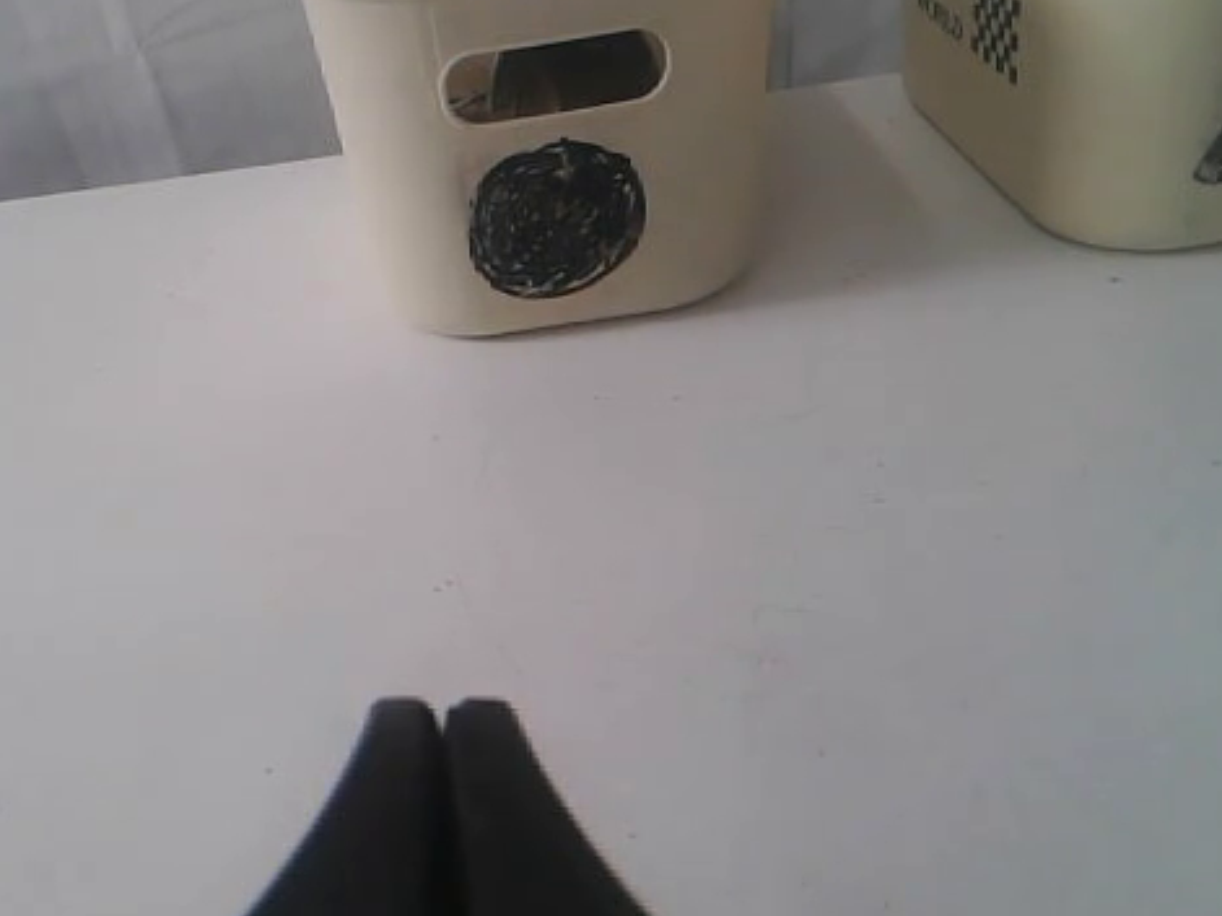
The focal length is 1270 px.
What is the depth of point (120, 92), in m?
0.757
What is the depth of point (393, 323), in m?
0.541
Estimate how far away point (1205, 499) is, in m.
0.378
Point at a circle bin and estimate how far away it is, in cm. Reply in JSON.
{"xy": [551, 131], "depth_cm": 45.0}
